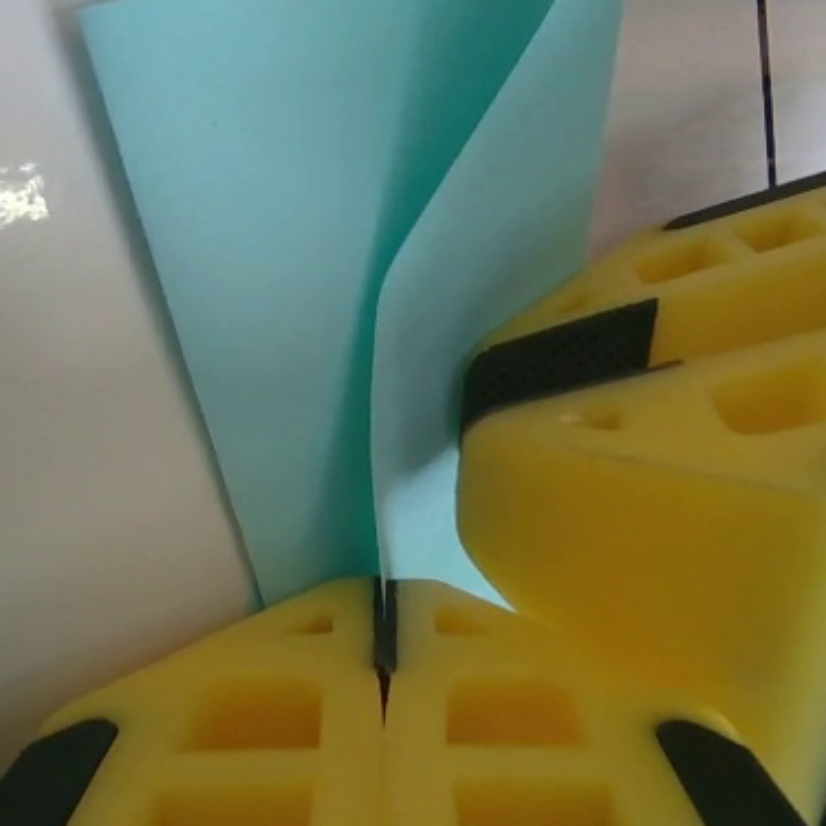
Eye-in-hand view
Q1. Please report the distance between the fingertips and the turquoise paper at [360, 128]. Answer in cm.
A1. 5.2 cm.

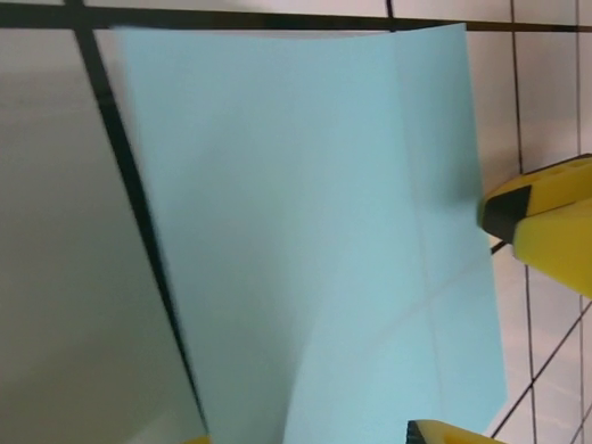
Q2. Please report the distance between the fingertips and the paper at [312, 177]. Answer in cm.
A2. 7.3 cm.

